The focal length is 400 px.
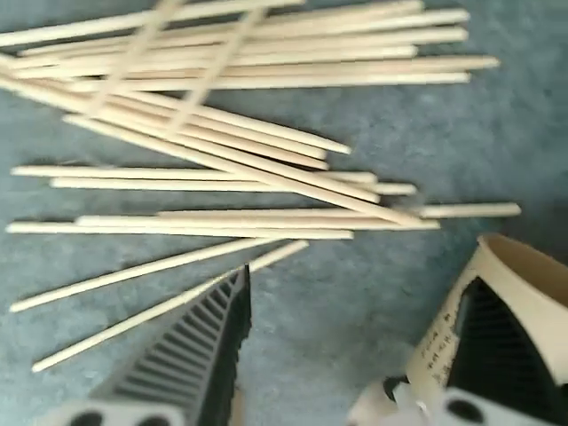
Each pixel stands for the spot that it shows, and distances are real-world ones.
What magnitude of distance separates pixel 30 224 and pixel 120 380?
0.605 feet

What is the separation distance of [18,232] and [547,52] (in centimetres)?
29.7

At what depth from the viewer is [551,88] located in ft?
0.65

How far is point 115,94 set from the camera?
204 millimetres

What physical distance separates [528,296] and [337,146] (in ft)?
0.35

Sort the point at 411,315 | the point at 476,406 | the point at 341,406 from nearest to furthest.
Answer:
the point at 476,406 → the point at 411,315 → the point at 341,406

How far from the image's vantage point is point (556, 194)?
21.5cm

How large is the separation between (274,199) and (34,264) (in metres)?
0.15

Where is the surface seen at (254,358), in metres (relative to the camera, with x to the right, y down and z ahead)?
(-0.018, 0.091, 0.253)

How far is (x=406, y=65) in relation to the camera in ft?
0.64

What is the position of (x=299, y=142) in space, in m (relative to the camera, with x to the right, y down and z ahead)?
(0.009, -0.037, 0.207)

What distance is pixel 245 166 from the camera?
0.686ft

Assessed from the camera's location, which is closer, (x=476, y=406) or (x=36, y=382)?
(x=476, y=406)

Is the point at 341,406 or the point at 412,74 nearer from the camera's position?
the point at 412,74

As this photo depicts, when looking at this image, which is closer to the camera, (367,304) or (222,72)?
(222,72)

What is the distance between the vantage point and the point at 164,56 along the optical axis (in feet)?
0.63

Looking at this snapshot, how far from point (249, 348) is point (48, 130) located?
0.557 ft

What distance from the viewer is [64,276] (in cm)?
24.0

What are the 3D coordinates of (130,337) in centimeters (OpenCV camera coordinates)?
(-9.5, 7.8, 25.2)

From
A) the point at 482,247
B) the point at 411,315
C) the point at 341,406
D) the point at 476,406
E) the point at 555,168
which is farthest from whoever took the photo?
the point at 341,406

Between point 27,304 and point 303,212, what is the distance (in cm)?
17.8

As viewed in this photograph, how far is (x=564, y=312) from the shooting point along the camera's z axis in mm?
145

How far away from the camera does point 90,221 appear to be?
0.23m
